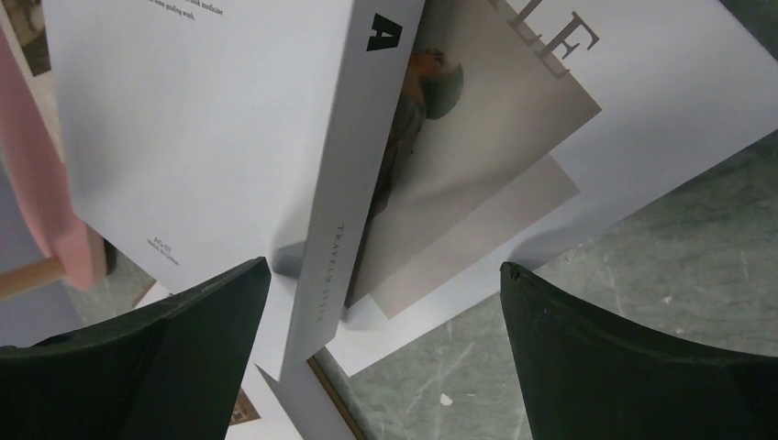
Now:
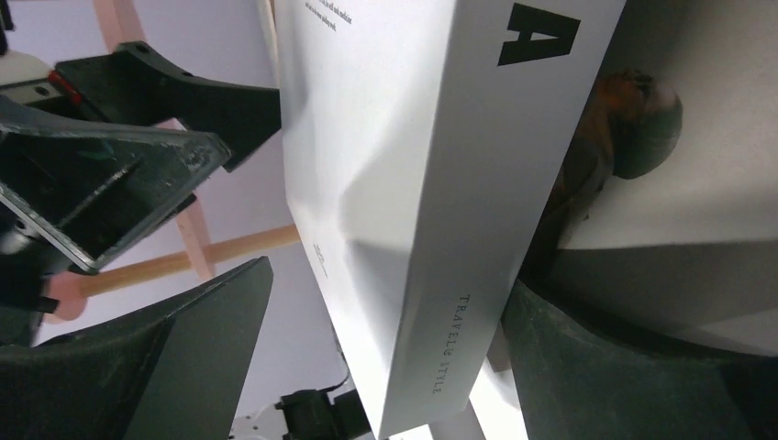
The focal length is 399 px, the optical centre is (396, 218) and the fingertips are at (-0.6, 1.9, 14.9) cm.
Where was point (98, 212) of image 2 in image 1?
out of view
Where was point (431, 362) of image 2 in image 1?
[318, 290]
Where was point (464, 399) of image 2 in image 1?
[335, 324]
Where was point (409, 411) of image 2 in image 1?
[298, 346]
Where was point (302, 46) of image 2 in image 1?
[120, 31]
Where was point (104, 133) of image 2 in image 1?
out of view
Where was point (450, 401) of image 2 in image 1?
[326, 328]
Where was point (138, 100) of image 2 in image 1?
out of view
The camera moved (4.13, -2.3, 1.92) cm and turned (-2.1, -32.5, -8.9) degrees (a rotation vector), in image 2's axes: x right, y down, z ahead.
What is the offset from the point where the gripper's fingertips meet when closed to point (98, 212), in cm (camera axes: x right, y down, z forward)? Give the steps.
Same point in image 1: out of view, so can't triangulate
Depth ≈ 17.9 cm
Right of the camera = (x − centre x) × depth ÷ focal length = (98 − 396) × 17.9 ÷ 399 = -13.4 cm
Down from the camera = (y − centre y) × depth ÷ focal length = (212 − 218) × 17.9 ÷ 399 = -0.3 cm
Offset = (right, down, depth) − fingertips = (-13.4, -0.3, 17.9) − (-0.6, 1.9, 14.9) = (-12.8, -2.2, 3.0) cm
Between the fingers? no
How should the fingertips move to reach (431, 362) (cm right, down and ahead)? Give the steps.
Same point in image 1: (318, 290)
Lens distortion: small
Without the rotation = (318, 290) rotated by (2.1, 32.5, 8.9) degrees = (542, 283)
Parallax in x = 542 − 431 = 111 px
Pixels from centre = 542 − 396 = 146 px
Depth = (focal length × move right − pixels from centre × move ahead) ÷ parallax = (399 × 4.13 − 146 × 1.92) ÷ 111 = (1647.87 − 280.32) ÷ 111 = 1367.55 ÷ 111 = 12.3 cm
Right of the camera = (x − centre x) × depth ÷ focal length = (431 − 396) × 12.3 ÷ 399 = 1.1 cm
Down from the camera = (y − centre y) × depth ÷ focal length = (362 − 218) × 12.3 ÷ 399 = 4.4 cm
Offset = (right, down, depth) − fingertips = (1.1, 4.4, 12.3) − (-0.6, 1.9, 14.9) = (1.7, 2.5, -2.6) cm
Between the fingers? maybe
